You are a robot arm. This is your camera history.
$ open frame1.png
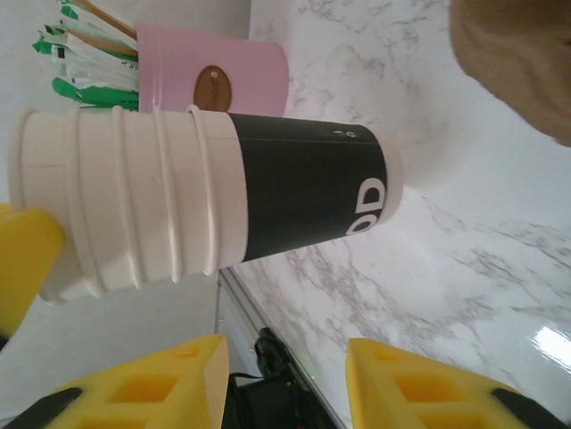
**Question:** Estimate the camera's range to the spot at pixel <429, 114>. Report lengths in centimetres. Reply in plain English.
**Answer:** Maybe 23 cm.

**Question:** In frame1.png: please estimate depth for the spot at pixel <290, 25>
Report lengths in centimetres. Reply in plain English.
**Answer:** It's about 38 cm away.

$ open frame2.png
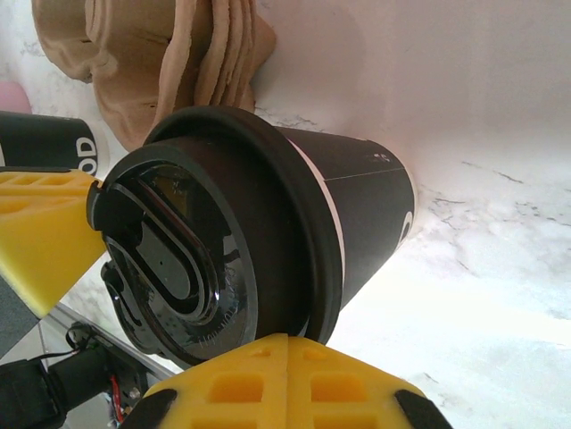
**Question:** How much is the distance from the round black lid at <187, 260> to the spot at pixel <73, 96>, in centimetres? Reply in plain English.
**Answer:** Straight line: 39 cm.

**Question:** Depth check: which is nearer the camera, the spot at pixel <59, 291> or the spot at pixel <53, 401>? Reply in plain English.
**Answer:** The spot at pixel <59, 291> is closest.

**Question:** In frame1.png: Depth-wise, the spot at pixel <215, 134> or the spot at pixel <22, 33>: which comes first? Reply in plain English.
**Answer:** The spot at pixel <215, 134>, it seems.

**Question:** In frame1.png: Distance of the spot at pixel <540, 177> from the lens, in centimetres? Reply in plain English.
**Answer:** I'd estimate 17 cm.

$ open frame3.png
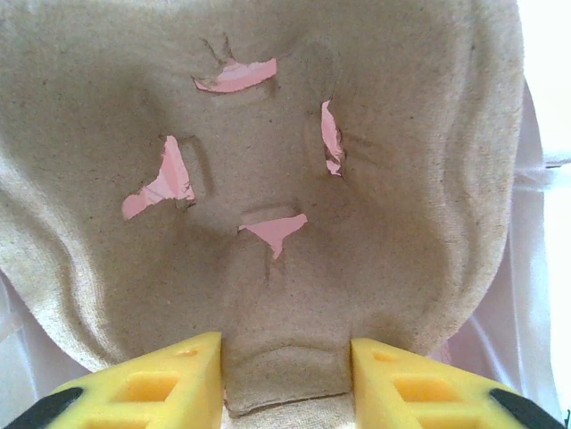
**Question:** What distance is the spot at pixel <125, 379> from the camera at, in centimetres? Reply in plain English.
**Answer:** I'd estimate 7 cm.

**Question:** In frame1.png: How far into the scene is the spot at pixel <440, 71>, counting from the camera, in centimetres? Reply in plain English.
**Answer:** Somewhere near 22 cm.

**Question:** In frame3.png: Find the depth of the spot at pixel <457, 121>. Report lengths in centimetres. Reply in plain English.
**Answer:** Approximately 7 cm.

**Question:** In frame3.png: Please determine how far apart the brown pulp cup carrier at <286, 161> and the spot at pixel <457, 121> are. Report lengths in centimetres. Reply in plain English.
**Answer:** Close to 7 cm.

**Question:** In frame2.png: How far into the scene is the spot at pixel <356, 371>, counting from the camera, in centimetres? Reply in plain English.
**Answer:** Looks like 7 cm.

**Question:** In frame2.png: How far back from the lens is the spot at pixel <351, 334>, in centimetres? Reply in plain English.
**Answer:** Depth: 22 cm.

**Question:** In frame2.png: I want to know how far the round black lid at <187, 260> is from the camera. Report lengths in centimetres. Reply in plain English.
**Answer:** Roughly 10 cm from the viewpoint.

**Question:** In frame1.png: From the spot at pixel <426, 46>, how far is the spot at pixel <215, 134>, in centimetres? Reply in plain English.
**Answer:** I'd say 16 cm.

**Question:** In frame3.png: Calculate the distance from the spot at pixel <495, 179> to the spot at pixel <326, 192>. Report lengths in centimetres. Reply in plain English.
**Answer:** About 6 cm apart.

